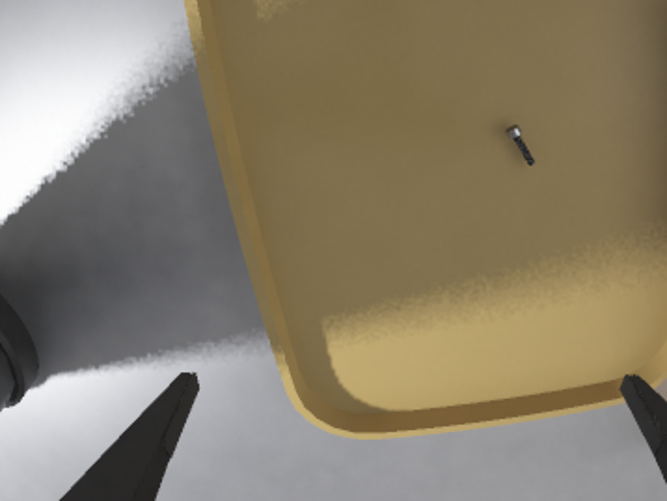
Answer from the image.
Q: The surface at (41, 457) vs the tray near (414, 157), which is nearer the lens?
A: The tray near (414, 157).
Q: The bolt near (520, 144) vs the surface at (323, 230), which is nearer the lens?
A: The bolt near (520, 144).
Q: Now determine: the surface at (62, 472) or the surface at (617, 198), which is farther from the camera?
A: The surface at (62, 472).
